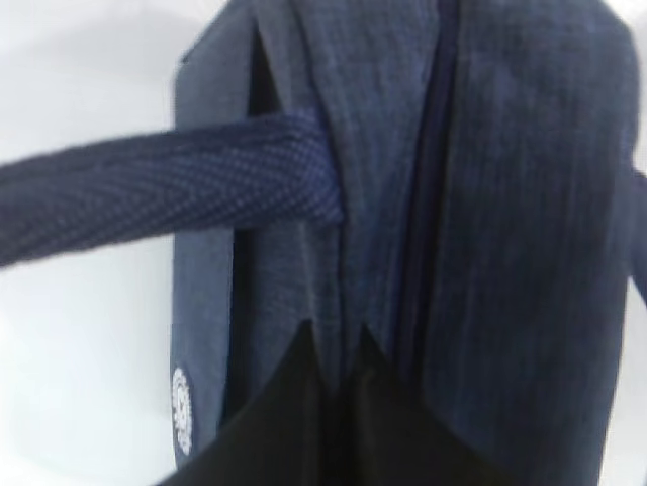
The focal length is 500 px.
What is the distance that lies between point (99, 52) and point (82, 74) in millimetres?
15

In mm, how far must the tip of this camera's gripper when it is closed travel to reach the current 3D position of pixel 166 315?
188

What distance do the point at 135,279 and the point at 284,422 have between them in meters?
0.228

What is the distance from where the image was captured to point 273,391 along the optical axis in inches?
3.37

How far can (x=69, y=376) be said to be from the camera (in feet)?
0.926

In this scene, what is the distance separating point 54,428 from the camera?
284 millimetres

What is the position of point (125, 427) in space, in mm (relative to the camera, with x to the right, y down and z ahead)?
(-113, 114, 285)

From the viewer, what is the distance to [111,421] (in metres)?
0.285

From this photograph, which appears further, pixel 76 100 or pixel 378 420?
pixel 76 100

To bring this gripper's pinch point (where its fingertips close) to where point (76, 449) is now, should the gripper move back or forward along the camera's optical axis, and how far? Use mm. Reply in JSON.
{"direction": "forward", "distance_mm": 166}

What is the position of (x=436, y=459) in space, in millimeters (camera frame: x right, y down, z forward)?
(15, 31, 66)

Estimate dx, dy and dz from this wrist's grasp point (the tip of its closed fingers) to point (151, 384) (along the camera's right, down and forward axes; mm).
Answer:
(-101, 54, 164)

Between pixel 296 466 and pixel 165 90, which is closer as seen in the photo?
pixel 296 466

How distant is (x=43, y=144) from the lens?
0.903 ft

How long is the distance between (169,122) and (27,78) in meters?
0.079

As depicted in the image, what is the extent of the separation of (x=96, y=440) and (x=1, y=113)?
0.621ft

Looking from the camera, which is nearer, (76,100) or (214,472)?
(214,472)

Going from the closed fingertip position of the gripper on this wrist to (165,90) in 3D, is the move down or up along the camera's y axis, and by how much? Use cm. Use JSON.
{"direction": "up", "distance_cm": 11.1}

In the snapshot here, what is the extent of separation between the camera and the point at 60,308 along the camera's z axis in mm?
280

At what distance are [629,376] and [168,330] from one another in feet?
0.901

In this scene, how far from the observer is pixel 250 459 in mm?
66

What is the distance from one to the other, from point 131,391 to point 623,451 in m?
0.294

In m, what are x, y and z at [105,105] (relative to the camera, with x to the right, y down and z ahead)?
(-0.120, -0.066, 0.276)

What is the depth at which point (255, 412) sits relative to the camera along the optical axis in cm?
7.9

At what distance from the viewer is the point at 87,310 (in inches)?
11.05
